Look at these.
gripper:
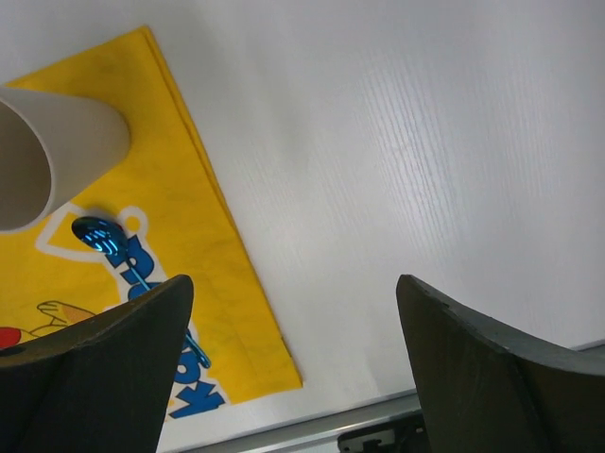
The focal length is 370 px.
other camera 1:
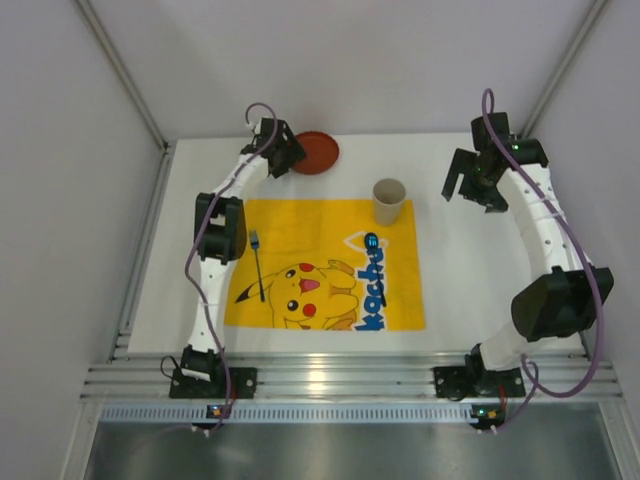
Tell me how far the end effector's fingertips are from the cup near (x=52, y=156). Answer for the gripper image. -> Looks like 162 millimetres.
